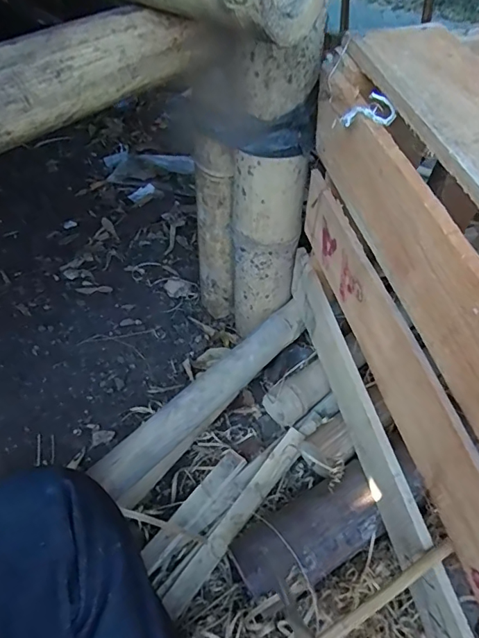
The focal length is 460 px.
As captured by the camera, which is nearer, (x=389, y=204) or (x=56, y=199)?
(x=389, y=204)

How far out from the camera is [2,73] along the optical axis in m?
0.322

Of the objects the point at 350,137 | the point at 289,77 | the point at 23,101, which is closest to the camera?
the point at 23,101

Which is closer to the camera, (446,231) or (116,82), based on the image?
(446,231)

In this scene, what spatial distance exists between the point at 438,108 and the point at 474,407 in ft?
0.635

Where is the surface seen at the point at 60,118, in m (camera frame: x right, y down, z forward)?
(-0.143, -0.160, 0.365)

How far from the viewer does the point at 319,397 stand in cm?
61.0

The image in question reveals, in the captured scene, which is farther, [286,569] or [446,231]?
[286,569]

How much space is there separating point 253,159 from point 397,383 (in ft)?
0.879

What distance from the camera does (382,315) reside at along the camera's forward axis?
1.295ft

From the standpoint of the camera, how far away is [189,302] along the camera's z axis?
0.768 meters

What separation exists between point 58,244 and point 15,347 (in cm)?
25.7

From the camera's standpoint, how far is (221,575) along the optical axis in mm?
519

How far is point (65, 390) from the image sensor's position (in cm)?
66.0

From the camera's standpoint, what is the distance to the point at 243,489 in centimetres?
56.3

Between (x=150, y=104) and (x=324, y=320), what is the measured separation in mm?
956

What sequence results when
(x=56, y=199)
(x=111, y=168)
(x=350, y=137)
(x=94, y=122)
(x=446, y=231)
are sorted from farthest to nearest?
(x=94, y=122) → (x=111, y=168) → (x=56, y=199) → (x=350, y=137) → (x=446, y=231)

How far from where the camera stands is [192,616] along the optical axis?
49.9 cm

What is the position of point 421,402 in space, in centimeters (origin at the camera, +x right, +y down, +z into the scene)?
(14.3, 6.6, 36.2)

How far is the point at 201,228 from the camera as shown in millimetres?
646

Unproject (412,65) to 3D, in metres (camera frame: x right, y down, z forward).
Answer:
(0.126, -0.186, 0.336)

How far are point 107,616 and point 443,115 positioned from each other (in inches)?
17.37

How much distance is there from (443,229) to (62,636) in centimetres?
38.3
